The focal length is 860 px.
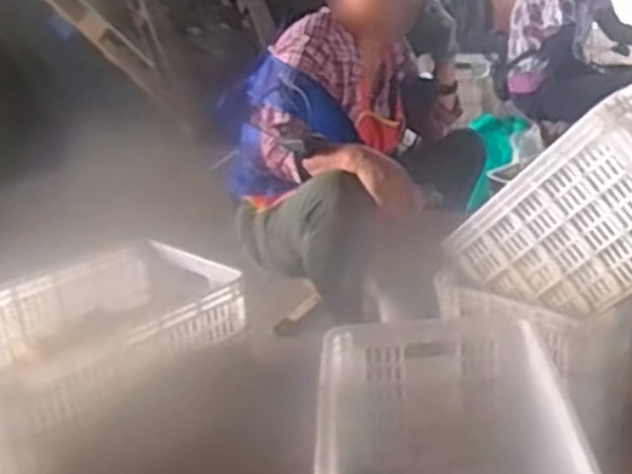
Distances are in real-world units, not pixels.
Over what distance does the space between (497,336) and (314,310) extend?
0.667 m

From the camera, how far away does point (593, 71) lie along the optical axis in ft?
9.091

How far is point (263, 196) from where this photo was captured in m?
1.879

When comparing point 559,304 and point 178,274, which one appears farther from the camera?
point 178,274

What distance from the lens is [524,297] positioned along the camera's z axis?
1.605 meters

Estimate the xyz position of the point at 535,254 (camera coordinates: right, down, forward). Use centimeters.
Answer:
(40.1, 3.3, 152.9)

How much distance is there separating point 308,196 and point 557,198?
0.508m

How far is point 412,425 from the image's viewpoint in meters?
1.541

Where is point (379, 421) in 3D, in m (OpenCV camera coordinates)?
(0.117, 0.328, 1.544)

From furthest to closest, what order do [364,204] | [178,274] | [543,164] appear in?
[178,274] > [364,204] > [543,164]

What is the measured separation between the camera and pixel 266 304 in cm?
207.6

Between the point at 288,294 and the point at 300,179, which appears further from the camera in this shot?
the point at 288,294

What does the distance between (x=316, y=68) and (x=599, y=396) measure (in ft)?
2.920

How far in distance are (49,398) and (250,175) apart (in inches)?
24.77

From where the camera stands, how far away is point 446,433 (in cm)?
153.3

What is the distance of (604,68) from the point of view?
9.009 feet

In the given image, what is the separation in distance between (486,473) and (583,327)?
12.40 inches

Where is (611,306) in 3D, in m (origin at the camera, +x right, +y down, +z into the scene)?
(0.517, 0.124, 1.441)

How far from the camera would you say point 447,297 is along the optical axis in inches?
62.94

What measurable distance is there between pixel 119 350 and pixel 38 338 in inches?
18.18

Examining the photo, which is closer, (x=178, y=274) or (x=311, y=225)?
(x=311, y=225)

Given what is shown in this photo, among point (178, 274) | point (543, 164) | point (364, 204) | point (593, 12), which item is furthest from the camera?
point (593, 12)

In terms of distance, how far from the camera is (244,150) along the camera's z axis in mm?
1996
